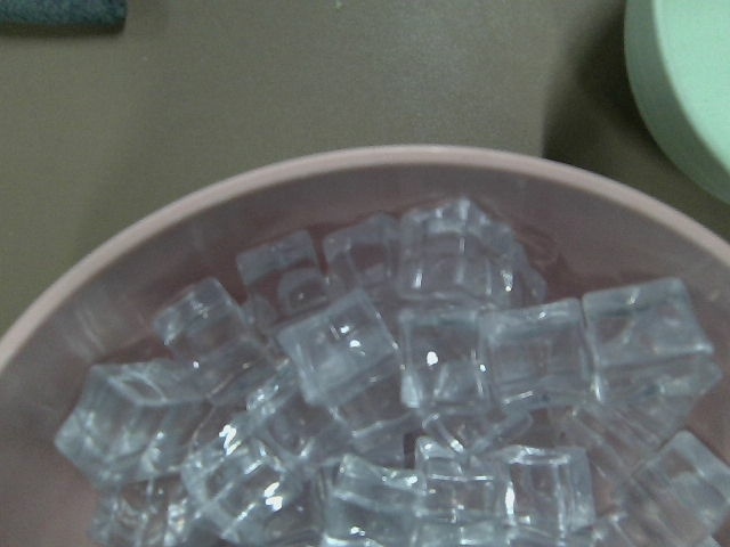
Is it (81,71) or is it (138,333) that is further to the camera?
(81,71)

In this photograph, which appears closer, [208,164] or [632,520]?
[632,520]

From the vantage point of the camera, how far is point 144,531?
145mm

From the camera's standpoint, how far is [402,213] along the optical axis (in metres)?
0.132

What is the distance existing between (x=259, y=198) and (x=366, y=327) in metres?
0.048

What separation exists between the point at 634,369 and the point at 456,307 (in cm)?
4.6

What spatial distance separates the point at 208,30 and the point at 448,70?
91 millimetres

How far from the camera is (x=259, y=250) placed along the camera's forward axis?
0.135m

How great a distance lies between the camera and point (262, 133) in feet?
0.647

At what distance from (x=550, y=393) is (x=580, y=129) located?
0.363ft

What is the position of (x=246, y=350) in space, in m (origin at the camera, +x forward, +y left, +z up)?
(0.143, 0.032, -0.021)

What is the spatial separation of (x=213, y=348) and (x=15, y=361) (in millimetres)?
51

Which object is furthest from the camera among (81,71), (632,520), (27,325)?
(81,71)

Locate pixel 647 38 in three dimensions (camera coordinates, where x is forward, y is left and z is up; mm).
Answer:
(147, -78, 65)

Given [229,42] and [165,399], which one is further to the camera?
[229,42]

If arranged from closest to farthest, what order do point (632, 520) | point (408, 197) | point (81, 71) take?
point (408, 197) → point (632, 520) → point (81, 71)

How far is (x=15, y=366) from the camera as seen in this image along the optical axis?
0.098m

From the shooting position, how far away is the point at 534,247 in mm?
135

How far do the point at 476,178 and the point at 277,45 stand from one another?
120 millimetres

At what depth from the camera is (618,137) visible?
199 millimetres

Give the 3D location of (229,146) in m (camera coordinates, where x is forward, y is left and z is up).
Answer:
(0.197, 0.051, 0.047)

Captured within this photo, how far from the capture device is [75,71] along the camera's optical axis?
19.5 cm

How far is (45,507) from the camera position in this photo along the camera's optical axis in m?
0.125
